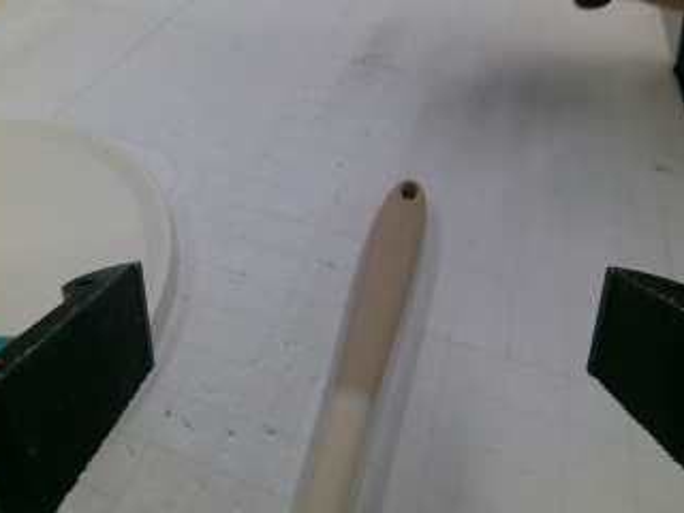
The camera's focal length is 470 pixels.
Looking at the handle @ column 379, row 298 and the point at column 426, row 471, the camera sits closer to the point at column 426, row 471.
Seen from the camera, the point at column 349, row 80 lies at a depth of 12.4 in.
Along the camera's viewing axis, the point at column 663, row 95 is 13.1 in out.
